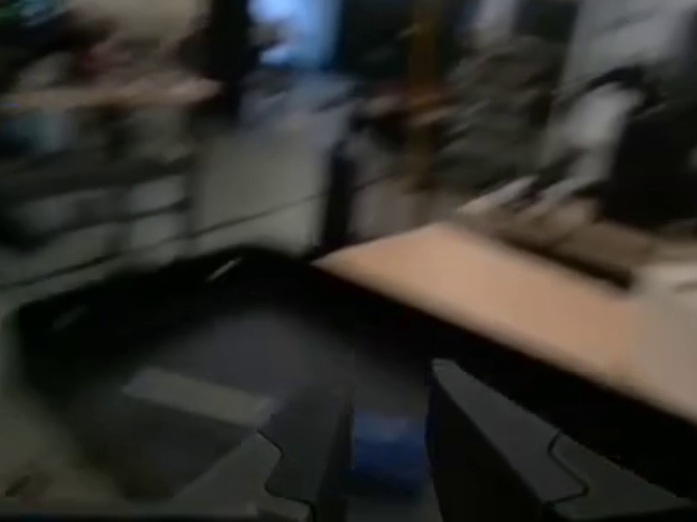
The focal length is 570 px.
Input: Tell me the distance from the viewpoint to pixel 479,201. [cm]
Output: roughly 221.8 cm
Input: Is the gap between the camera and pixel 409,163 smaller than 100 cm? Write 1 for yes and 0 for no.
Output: 0
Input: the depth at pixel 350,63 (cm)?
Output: roughly 271.4 cm
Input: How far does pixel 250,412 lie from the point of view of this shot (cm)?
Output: roughly 31.3 cm
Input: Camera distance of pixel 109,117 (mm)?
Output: roughly 2485 mm
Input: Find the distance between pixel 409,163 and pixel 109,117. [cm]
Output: roughly 135.9 cm
